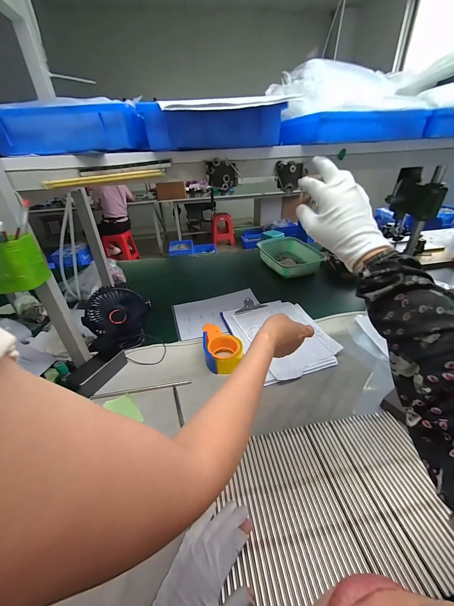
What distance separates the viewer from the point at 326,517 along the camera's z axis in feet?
1.173

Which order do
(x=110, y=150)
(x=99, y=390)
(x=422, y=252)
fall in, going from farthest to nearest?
1. (x=422, y=252)
2. (x=99, y=390)
3. (x=110, y=150)

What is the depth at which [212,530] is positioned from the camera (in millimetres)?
325

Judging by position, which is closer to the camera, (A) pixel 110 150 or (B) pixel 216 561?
(B) pixel 216 561

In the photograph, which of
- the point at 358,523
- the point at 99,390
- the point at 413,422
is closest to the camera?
the point at 413,422

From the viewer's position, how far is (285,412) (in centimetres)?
50.9

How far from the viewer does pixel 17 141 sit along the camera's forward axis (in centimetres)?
40.6

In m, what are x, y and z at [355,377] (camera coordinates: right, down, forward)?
(0.305, 0.176, 0.578)

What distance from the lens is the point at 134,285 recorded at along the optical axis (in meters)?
1.287

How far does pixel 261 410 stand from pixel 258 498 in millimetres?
156

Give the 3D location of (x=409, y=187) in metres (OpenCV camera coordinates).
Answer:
(0.771, -0.486, 1.026)

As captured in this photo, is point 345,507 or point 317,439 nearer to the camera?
point 345,507

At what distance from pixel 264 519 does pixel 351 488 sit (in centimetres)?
14.8

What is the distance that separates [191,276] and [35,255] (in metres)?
0.997

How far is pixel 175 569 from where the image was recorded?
303mm

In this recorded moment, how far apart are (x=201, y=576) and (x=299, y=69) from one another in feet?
2.663

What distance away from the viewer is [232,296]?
36.66 inches

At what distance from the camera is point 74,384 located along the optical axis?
0.542m

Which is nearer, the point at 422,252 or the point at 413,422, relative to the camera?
the point at 413,422

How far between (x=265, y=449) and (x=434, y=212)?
3.441 feet

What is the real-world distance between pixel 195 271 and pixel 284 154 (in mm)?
1005

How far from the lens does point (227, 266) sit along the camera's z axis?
4.761ft

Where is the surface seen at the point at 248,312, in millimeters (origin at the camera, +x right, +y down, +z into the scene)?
(72, 33, 809)
